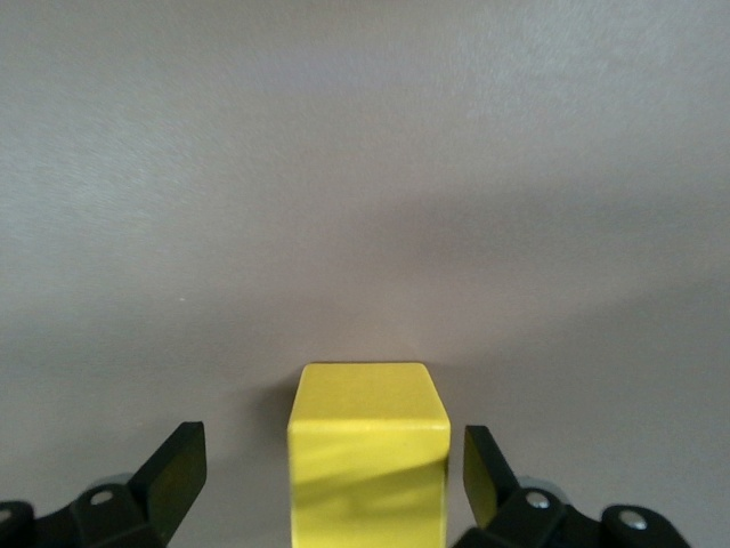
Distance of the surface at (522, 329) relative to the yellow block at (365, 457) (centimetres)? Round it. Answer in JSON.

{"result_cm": 9}

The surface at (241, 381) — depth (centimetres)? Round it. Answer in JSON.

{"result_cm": 18}

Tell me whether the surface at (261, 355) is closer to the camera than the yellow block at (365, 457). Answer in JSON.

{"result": false}

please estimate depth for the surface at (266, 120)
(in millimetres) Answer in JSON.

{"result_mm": 162}

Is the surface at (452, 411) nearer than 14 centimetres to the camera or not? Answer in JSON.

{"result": false}

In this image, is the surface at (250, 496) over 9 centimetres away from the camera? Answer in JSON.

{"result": true}

